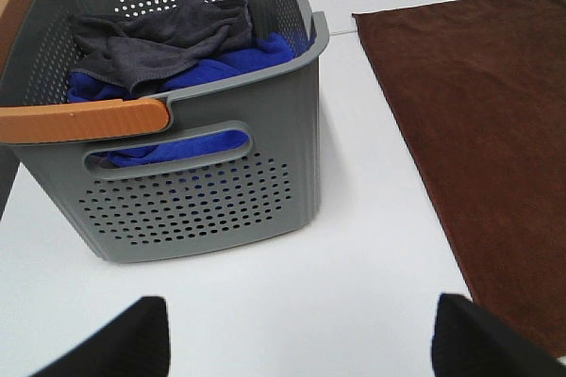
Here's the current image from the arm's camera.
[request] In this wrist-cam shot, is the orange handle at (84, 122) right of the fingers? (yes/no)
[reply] No
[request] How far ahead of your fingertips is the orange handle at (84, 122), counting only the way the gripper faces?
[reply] 20.9 centimeters
